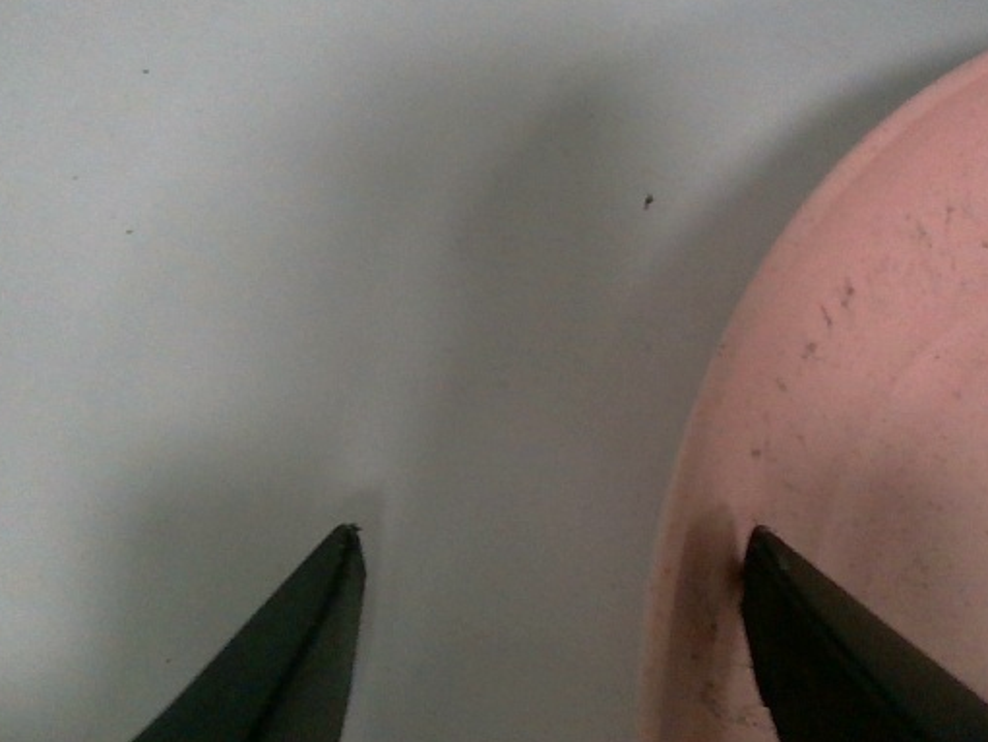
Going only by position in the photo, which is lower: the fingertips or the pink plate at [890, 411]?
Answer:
The fingertips
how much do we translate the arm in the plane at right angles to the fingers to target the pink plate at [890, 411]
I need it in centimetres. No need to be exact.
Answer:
Right 5 cm and up 1 cm
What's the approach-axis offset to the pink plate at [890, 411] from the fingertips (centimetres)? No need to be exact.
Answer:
2 cm
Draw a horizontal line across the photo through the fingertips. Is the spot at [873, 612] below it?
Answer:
Yes
